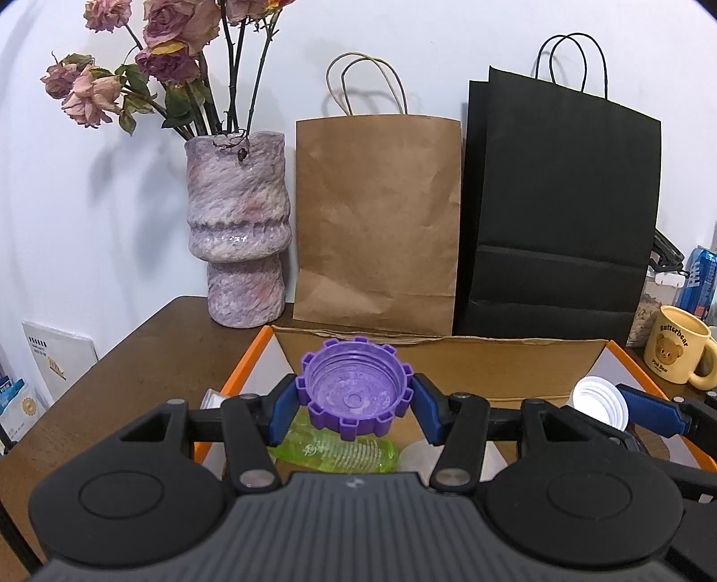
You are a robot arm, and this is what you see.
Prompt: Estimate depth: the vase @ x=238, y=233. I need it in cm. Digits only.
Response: 35.7

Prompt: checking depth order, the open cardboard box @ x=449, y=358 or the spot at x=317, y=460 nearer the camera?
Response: spot at x=317, y=460

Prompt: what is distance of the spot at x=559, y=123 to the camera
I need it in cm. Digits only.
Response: 28.1

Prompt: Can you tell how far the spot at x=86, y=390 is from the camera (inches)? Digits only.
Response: 10.6

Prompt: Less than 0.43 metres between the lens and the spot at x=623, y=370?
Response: yep

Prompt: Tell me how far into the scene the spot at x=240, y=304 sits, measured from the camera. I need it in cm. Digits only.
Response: 40.4

